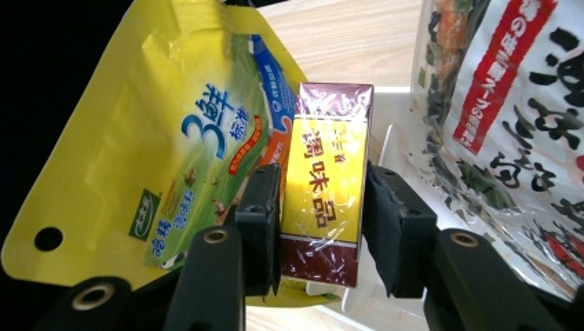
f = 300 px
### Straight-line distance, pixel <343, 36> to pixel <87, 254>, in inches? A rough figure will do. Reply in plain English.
The direct distance between pixel <343, 36> and pixel <87, 254> works out to 13 inches.

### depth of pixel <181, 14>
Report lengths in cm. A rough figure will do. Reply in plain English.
The distance between the lens and pixel <181, 14> is 12 centimeters.

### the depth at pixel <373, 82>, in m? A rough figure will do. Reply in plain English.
Relative to the camera, pixel <373, 82> sits at a depth of 0.29 meters.

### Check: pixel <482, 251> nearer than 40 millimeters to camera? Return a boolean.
false

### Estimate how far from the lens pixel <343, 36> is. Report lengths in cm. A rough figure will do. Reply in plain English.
Pixel <343, 36> sits 33 centimeters from the camera.

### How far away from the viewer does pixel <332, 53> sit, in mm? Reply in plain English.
Relative to the camera, pixel <332, 53> sits at a depth of 330 millimeters.

